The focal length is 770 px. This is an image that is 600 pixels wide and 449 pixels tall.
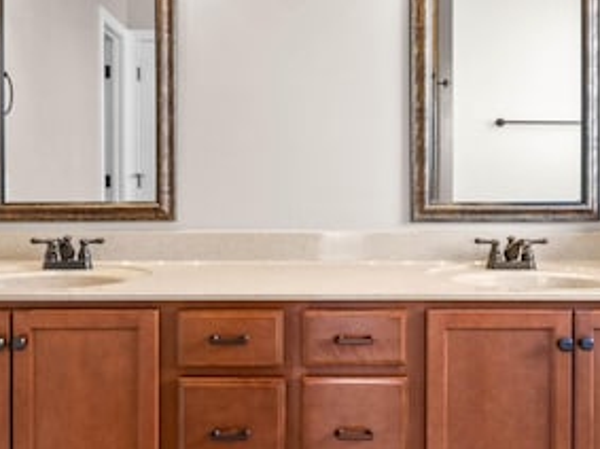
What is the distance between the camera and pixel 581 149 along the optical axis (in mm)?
2409

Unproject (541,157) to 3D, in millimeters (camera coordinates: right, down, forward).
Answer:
(756, -212, 2409)

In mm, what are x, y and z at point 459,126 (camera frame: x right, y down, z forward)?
(498, -312, 2399)

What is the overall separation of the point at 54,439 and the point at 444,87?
1.49 meters

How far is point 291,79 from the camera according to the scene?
2.39m

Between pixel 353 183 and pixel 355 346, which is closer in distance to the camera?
pixel 355 346

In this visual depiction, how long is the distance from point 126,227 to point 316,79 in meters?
0.76

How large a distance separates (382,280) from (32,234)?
1125mm

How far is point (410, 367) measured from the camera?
6.32ft

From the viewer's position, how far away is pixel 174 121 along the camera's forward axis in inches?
93.6

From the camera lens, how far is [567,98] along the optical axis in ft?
7.84

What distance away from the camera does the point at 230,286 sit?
1955 millimetres

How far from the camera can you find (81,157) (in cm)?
239

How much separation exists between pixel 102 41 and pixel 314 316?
113 cm

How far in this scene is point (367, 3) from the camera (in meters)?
2.38

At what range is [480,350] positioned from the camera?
1.92 m

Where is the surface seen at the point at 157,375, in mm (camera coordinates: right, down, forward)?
(-347, 366, 1899)

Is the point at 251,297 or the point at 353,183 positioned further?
the point at 353,183

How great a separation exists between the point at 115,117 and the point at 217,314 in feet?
2.67

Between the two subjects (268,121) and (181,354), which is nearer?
(181,354)

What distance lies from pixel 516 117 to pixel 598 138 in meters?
0.27
